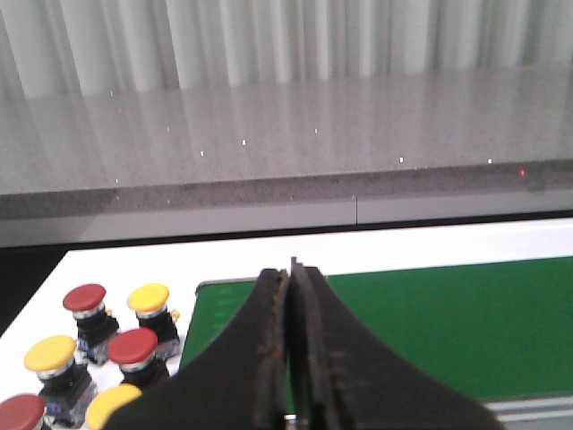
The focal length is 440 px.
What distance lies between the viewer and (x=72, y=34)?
97.8 cm

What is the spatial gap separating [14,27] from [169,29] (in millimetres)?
338

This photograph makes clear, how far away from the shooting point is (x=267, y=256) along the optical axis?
58.6cm

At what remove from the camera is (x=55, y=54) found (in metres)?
1.005

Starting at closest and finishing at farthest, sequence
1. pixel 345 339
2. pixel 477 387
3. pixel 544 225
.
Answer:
pixel 345 339
pixel 477 387
pixel 544 225

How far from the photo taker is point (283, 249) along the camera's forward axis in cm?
59.8

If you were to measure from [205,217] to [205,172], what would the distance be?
0.064 m

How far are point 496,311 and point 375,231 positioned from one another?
10.43 inches

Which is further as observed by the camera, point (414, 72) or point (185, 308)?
point (414, 72)

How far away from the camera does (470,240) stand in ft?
1.907

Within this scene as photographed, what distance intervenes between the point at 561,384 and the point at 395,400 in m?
0.308

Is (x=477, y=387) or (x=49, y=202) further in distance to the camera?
(x=49, y=202)

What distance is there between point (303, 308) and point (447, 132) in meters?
0.643

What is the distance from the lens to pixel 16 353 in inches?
18.20

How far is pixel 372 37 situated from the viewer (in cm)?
98.4

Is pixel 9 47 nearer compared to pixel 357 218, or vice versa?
pixel 357 218

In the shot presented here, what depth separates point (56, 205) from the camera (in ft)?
2.010

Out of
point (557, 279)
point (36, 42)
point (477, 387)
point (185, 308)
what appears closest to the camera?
point (477, 387)

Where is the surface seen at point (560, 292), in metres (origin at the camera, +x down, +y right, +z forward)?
(0.083, 0.233, 0.378)

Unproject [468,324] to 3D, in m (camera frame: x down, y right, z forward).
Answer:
(0.104, 0.145, 0.354)

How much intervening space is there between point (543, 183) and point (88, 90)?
94.3cm

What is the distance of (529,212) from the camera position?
2.028ft

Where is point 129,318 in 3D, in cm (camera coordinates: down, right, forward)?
(13.9, -17.8, 49.9)
